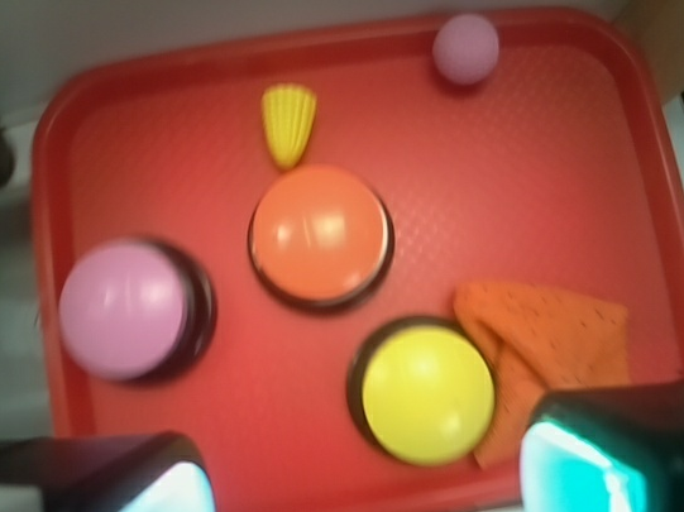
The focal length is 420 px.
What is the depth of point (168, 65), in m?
0.257
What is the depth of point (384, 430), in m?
0.220
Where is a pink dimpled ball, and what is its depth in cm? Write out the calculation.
Position in the image: (467, 43)
Endpoints: (433, 49), (498, 49)
Apparent size = 498 - 433 = 65 px
Actual size ≈ 4.0 cm
Distance = focal length · actual size / apparent size = 420 · 4.0 / 65 = 25.8 cm
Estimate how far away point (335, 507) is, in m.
0.238
